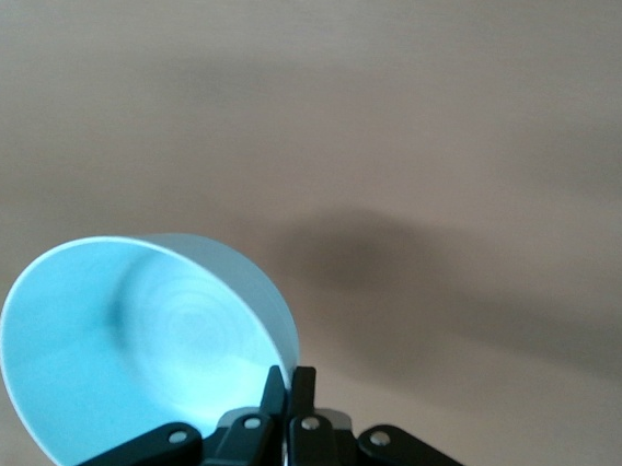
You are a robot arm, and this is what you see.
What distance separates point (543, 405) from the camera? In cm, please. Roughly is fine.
24 cm
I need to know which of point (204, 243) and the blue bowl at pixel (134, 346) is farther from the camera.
The blue bowl at pixel (134, 346)
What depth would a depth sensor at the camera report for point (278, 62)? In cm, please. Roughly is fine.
23 cm
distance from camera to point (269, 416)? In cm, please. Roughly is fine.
12 cm
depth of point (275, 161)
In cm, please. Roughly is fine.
26 cm
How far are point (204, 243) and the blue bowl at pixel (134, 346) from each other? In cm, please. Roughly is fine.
8 cm
